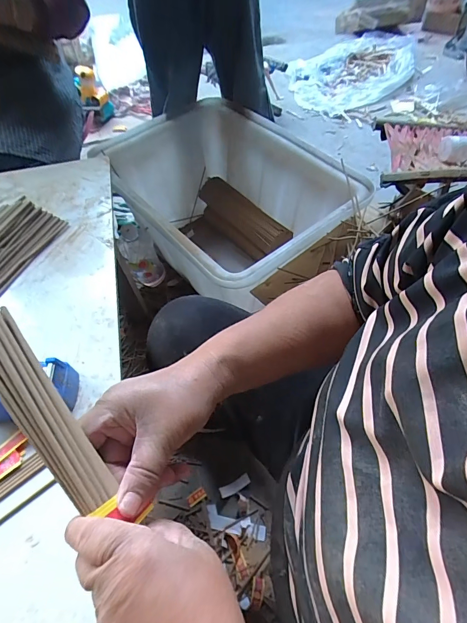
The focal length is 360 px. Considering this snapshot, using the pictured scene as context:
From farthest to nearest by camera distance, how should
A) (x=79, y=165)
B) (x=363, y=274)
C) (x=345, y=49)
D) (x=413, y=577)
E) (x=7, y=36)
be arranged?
(x=345, y=49) > (x=7, y=36) > (x=79, y=165) > (x=363, y=274) > (x=413, y=577)

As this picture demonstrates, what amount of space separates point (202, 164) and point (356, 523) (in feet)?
3.464

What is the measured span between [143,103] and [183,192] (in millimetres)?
775

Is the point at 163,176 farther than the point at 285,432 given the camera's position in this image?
Yes

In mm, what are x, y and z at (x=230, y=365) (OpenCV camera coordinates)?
(-2, 42, 285)

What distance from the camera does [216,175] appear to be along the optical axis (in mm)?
1093

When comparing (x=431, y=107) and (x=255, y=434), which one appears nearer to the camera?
(x=255, y=434)

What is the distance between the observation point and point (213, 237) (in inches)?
43.76

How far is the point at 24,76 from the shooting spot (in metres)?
0.820

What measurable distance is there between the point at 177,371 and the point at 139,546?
4.40 inches

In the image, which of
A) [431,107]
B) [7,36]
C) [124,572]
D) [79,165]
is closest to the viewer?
[124,572]

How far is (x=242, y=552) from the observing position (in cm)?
68.7

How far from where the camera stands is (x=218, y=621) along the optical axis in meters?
0.180

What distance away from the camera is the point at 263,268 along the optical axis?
665 millimetres

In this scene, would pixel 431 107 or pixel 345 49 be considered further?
pixel 345 49

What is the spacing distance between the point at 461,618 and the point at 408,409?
0.263 feet

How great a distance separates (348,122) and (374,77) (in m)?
0.355

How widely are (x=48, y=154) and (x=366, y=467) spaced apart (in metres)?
0.855

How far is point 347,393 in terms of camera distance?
231mm

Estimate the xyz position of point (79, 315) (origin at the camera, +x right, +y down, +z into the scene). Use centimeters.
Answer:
(-20.7, 0.5, 48.8)

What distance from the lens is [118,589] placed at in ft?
0.602

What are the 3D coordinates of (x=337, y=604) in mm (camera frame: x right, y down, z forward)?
(50, 141, 175)

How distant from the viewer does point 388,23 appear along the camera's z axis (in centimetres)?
197.1
